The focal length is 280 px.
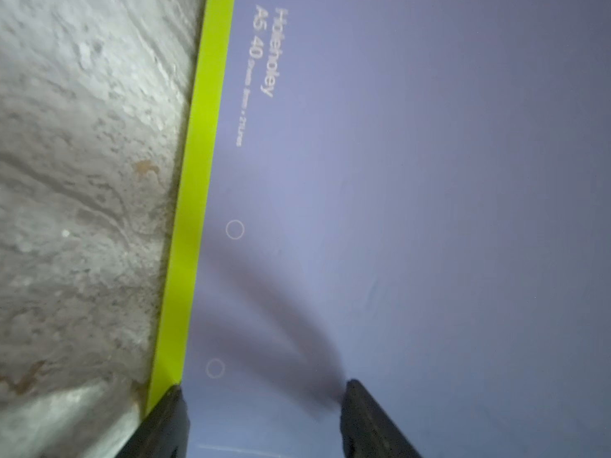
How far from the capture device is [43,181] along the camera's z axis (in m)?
0.060

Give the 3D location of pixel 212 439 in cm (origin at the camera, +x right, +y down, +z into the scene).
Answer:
(-3.4, 7.2, 9.5)

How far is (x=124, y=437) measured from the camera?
8.4cm

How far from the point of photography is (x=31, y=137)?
5.7 centimetres

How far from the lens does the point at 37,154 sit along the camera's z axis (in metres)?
0.058

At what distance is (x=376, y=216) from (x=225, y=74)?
72 millimetres

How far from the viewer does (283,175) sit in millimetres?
100

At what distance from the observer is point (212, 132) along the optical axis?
9.5cm

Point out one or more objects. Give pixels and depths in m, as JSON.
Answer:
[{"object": "purple cover", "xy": [434, 197], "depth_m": 0.102}]

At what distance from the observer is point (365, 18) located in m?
0.107

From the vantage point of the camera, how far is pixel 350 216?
103 millimetres

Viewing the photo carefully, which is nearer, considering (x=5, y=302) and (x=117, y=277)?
(x=5, y=302)

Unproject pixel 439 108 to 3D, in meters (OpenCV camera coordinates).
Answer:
(0.045, -0.039, 0.105)

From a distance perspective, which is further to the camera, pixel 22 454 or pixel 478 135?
pixel 478 135

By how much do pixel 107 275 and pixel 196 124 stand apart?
0.179 feet

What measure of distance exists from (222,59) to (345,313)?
0.097 metres

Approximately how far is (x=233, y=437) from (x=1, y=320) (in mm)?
80
